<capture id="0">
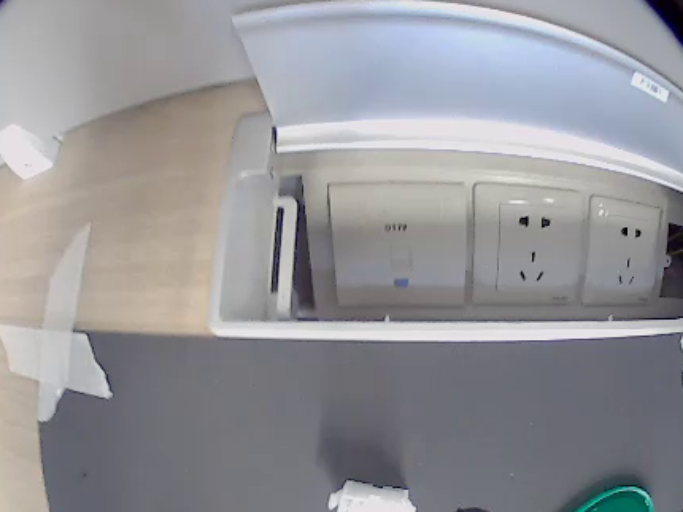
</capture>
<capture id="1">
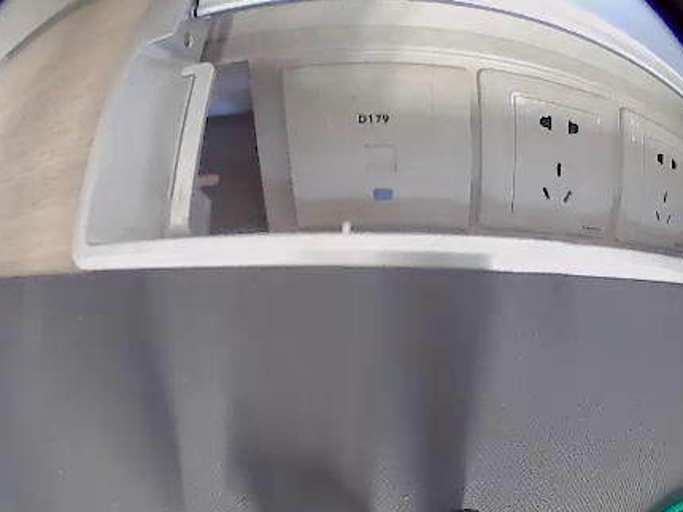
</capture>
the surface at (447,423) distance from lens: 8.3 centimetres
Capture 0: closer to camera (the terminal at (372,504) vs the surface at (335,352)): The terminal at (372,504)
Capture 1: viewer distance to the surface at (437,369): 8.5 centimetres
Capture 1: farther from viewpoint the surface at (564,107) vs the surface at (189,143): The surface at (564,107)
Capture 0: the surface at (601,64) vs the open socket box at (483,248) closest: The surface at (601,64)
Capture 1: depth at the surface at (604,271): 8.4 centimetres
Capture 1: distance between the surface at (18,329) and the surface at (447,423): 12.2 centimetres
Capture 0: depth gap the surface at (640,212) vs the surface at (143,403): 7.9 centimetres
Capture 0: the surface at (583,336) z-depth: 15.7 centimetres
